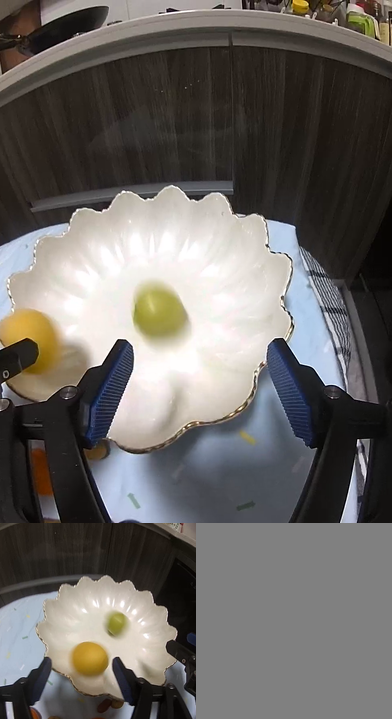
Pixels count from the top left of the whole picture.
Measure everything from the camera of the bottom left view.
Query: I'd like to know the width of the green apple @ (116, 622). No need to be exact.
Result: 4 cm
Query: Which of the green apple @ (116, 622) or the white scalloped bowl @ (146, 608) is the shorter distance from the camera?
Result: The green apple
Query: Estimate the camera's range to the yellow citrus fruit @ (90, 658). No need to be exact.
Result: 16 cm
